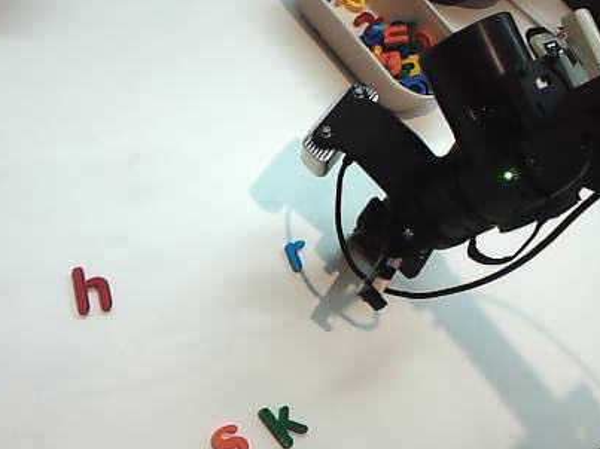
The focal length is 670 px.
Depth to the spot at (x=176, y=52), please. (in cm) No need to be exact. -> Close to 58 cm.
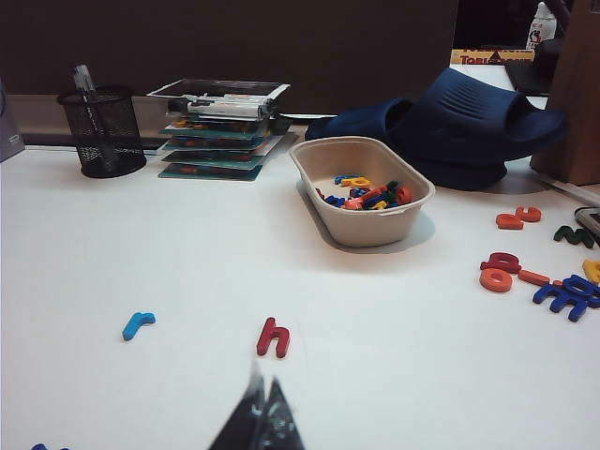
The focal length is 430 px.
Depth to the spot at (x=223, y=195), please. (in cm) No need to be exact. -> Close to 51 cm.
